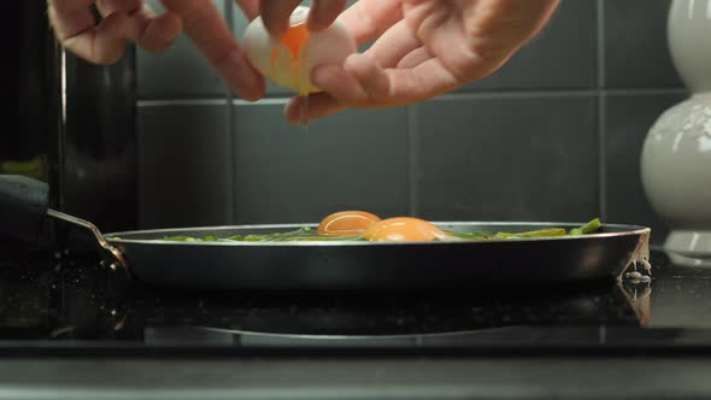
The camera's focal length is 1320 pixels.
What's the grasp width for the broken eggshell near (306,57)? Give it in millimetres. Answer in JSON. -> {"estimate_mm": 39}
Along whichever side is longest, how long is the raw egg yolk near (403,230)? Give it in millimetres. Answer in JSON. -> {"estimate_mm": 36}
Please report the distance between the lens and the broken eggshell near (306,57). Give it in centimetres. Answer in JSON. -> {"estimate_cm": 62.7}
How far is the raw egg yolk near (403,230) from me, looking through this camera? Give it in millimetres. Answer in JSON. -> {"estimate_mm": 613}
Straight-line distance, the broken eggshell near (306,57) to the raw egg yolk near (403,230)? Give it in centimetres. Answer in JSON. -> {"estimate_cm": 9.5}
